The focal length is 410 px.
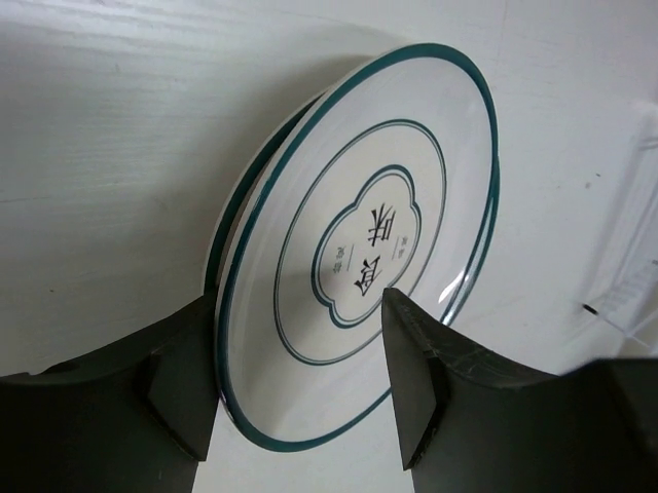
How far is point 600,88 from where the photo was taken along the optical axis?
0.29 m

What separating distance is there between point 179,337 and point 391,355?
67mm

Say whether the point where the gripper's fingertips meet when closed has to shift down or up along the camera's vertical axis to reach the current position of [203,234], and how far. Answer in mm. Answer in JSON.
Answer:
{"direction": "up", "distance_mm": 23}

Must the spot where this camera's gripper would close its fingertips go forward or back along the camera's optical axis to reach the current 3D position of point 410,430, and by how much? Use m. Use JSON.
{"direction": "back", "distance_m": 0.049}

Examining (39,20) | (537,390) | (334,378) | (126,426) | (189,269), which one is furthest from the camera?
(334,378)

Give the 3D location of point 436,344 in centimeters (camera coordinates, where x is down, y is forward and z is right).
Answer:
(2.1, 9.0, 2.6)

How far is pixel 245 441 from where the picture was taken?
21.0 centimetres

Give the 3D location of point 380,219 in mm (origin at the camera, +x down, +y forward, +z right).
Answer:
(-14, 186, 27)

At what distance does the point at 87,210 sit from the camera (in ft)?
0.41

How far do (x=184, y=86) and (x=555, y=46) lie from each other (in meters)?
0.23

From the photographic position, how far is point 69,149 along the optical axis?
115 mm

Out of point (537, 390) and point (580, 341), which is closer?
point (537, 390)

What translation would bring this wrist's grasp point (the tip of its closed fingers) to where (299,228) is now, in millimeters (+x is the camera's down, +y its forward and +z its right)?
(-25, 4, -3)

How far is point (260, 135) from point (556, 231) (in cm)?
30.0

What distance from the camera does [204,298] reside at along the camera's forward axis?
12.7cm

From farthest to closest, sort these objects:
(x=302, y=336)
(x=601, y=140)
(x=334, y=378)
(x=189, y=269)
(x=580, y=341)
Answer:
(x=580, y=341), (x=601, y=140), (x=334, y=378), (x=302, y=336), (x=189, y=269)

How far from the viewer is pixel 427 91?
16.4cm

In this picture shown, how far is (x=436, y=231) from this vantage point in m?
0.22

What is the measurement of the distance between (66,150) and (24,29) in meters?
0.03

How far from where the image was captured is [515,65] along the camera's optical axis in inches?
8.75

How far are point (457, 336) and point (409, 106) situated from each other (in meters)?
0.10

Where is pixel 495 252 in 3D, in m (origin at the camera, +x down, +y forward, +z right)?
(0.001, 0.292, 0.126)

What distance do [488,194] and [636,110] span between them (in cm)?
23.1

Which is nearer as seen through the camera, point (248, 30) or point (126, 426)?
point (126, 426)

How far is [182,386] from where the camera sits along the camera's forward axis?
98 millimetres

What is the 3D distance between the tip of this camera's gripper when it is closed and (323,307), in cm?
3.3
